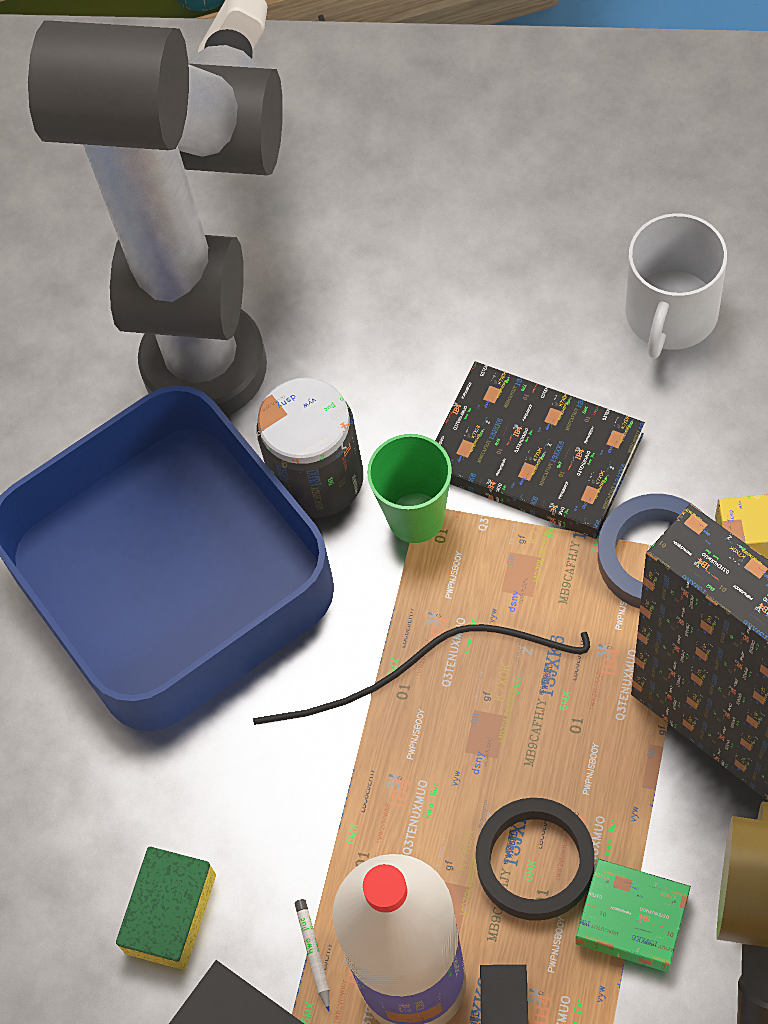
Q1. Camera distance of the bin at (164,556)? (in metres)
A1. 1.79 metres

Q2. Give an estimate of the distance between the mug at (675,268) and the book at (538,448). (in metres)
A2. 0.25 metres

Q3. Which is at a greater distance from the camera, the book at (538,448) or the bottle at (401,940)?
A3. The book

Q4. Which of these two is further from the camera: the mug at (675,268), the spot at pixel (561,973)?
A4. The mug at (675,268)

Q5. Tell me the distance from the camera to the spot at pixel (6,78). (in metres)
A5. 2.05 metres

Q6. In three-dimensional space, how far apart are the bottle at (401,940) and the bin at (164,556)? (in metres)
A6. 0.55 metres

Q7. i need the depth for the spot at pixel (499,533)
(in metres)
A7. 1.77 metres

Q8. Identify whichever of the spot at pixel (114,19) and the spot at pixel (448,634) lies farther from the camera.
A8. The spot at pixel (114,19)

